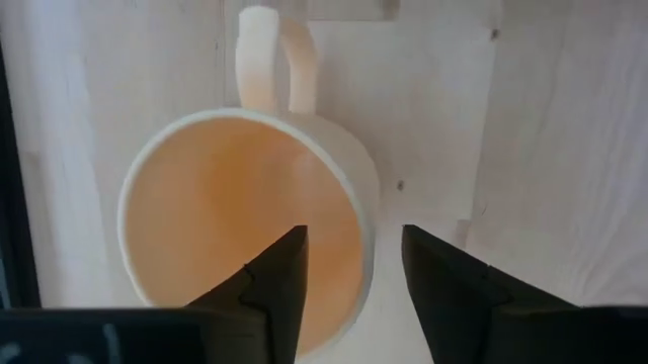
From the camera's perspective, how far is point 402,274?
19.2 centimetres

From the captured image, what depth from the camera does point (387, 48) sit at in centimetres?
16.8

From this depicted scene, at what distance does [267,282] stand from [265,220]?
12.9 centimetres

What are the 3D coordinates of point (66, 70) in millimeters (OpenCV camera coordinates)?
(-171, -76, 213)

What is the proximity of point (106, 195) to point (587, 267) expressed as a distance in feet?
0.980

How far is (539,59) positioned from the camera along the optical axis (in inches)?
6.11

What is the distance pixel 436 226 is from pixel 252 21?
0.138 meters

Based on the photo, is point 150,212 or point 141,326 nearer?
point 141,326

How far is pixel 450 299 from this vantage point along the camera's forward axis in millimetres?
73

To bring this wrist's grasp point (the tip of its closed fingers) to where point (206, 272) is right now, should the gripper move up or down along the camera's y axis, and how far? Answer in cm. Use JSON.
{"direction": "down", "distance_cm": 1.9}

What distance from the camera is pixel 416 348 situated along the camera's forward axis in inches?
7.89

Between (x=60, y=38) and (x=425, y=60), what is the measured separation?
228 millimetres

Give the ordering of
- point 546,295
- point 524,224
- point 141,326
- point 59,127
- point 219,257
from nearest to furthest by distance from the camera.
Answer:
point 141,326 → point 546,295 → point 219,257 → point 524,224 → point 59,127

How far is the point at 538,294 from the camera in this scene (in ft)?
0.202

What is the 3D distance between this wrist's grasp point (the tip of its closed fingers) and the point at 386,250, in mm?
88

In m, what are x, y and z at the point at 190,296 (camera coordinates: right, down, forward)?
(-0.055, 0.045, 0.131)

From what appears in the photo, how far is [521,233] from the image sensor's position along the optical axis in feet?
0.569

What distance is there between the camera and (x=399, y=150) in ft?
0.585

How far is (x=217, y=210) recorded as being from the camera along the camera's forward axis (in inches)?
6.20

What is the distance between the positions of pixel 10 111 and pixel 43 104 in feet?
0.094

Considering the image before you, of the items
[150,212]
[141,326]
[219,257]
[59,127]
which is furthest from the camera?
[59,127]

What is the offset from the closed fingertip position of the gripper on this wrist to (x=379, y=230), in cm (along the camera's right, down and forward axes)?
(2.0, 0.7, 8.0)

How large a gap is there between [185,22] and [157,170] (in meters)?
0.117

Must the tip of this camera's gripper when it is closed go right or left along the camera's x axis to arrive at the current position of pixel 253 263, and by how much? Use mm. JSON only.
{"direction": "left", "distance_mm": 27}

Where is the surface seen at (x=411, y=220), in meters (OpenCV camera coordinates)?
(0.048, 0.020, 0.185)

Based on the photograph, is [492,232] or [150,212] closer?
[150,212]
